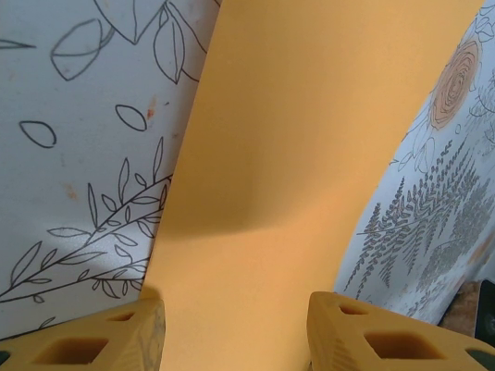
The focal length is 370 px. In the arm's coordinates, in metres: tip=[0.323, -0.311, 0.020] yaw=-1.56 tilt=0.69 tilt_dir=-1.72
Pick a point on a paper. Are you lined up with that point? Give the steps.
Paper: at (323, 120)
Where the gripper would land if lowered straight down: (208, 286)
Error right in the picture ≈ 0.042 m
Error up in the picture ≈ 0.038 m
Picture right, in the arm's axes = (cos(yaw), sin(yaw)) = (cos(-1.56), sin(-1.56)) = (0.011, -1.000)
Picture up, in the arm's axes = (-sin(yaw), cos(yaw)) = (1.000, 0.011)
Move = error right × picture right + error up × picture up = 0.042 × (0.011, -1.000) + 0.038 × (1.000, 0.011) = (0.038, -0.042) m
Target = tip + move = (0.323, -0.311) + (0.038, -0.042) = (0.361, -0.353) m
Length of the move = √(0.038² + (-0.042)²) = 0.057 m
Lined up (within 0.02 m)? 0.057 ≥ 0.02, so no
